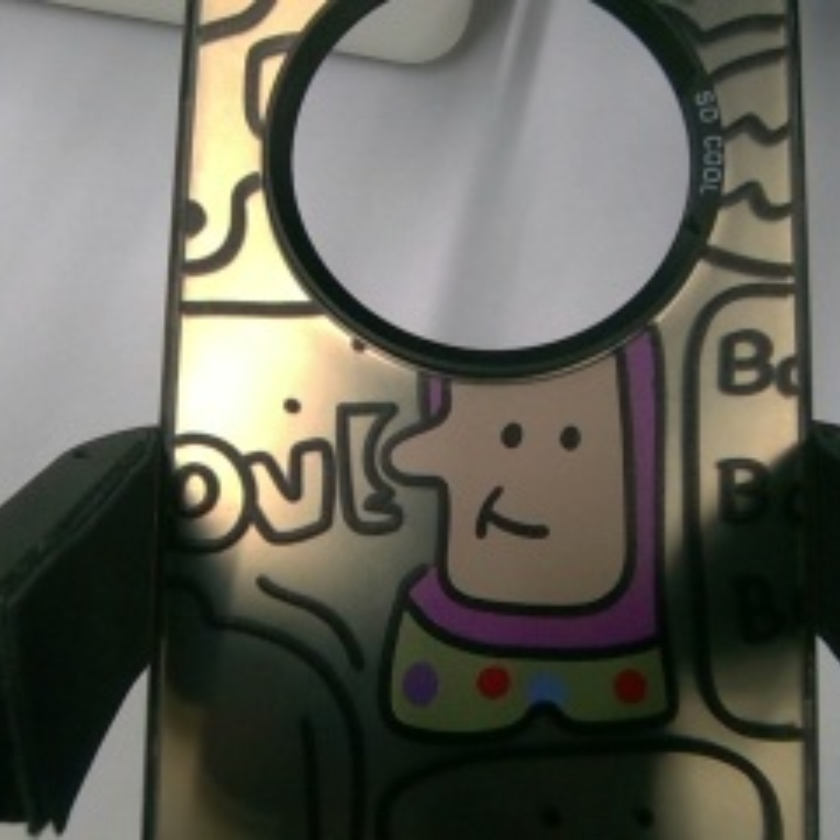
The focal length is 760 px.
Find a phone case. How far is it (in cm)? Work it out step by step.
Position in the image: (484, 631)
Edges: (166, 419), (803, 419)
Size in pixels = 803 - 166 = 637 px
Real size ≈ 7.0 cm
Distance from the camera = focal length * real size / size in pixels = 760 * 7.0 / 637 = 8.4 cm
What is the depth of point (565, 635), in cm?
7.9
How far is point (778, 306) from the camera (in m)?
0.083
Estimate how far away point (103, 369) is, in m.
0.223
